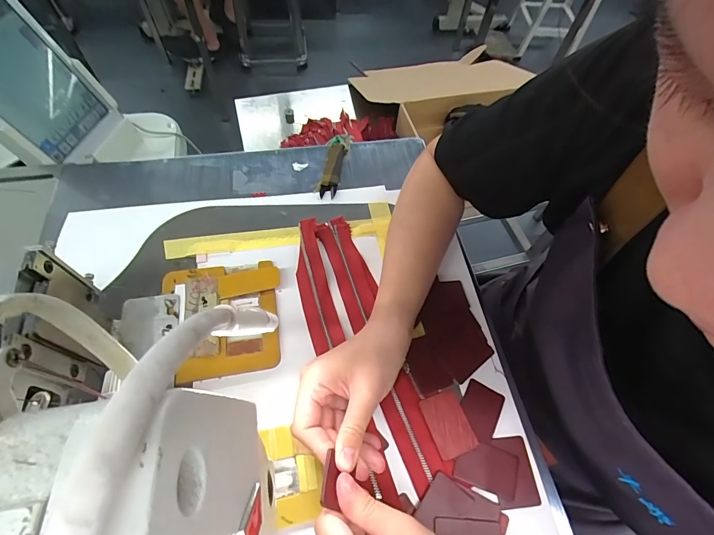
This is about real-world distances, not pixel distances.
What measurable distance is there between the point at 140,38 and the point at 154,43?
66 mm

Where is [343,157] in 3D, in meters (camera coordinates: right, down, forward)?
(-0.018, -0.146, 0.474)

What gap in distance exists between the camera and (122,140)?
0.600 m

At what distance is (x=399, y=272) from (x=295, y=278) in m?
0.116

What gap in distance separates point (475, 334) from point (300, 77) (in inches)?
84.42

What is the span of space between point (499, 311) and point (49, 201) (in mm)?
569

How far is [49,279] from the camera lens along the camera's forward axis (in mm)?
264

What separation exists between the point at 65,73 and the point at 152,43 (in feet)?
5.613

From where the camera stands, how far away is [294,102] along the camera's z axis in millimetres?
1011

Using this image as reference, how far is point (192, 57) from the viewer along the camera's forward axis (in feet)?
6.124

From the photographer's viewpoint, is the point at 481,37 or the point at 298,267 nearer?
the point at 298,267

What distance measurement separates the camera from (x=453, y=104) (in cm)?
89.1

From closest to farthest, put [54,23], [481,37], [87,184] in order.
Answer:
[87,184]
[54,23]
[481,37]

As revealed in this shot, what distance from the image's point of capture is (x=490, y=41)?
200.5cm

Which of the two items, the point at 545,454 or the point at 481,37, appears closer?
the point at 545,454

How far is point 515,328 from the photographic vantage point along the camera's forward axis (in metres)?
0.423

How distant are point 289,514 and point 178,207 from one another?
33.9 centimetres

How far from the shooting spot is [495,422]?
32.6 centimetres

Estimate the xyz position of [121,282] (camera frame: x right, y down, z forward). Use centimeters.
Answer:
(-23.8, 1.5, 36.3)

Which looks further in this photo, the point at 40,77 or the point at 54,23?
the point at 54,23

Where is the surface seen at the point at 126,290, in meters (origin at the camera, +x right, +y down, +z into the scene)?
(-0.232, 0.023, 0.363)

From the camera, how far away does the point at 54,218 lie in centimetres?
40.1

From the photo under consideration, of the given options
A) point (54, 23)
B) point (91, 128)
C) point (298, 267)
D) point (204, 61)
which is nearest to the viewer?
point (298, 267)
